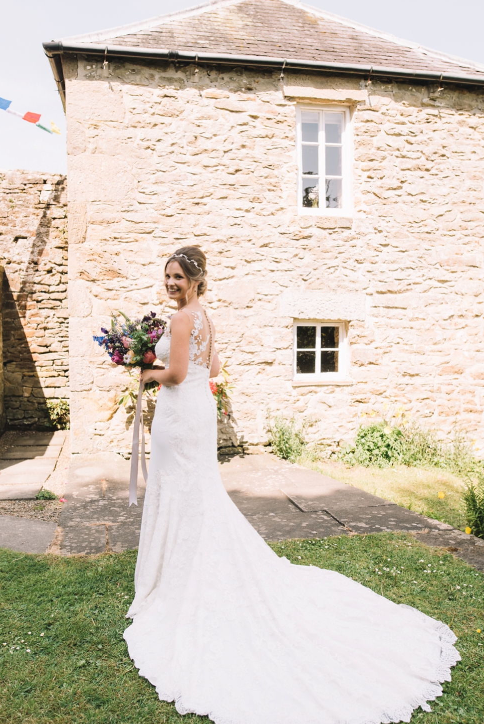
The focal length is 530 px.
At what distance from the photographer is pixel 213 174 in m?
6.92

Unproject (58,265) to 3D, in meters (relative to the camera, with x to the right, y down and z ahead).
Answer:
(-3.23, -1.71, 9.26)

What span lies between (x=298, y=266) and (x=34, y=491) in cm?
433

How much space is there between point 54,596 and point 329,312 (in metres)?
5.11

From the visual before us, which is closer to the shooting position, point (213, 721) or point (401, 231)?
point (213, 721)

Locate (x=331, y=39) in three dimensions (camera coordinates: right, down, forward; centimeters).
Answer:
(130, -473, 760)

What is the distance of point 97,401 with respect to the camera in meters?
6.81

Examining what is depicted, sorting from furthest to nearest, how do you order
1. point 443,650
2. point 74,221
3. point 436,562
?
point 74,221
point 436,562
point 443,650

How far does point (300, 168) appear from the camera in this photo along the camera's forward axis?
7249 mm

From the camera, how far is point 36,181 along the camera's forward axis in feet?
29.7

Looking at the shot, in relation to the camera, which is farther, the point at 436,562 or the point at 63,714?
the point at 436,562

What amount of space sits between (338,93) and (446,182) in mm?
2031

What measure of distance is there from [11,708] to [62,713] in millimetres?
236

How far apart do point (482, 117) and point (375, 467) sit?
5.35 m

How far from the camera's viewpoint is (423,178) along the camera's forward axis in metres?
7.59

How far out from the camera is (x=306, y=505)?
5323 millimetres

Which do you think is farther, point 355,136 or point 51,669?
point 355,136

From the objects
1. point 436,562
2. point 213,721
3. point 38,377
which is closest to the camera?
point 213,721

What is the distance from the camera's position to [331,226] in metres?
7.29

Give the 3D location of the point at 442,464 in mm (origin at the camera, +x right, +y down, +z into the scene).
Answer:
(2769, 1414, 7487)

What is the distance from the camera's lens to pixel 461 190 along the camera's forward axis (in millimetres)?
7727

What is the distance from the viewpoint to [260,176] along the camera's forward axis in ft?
23.1

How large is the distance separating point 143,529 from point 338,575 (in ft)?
4.31
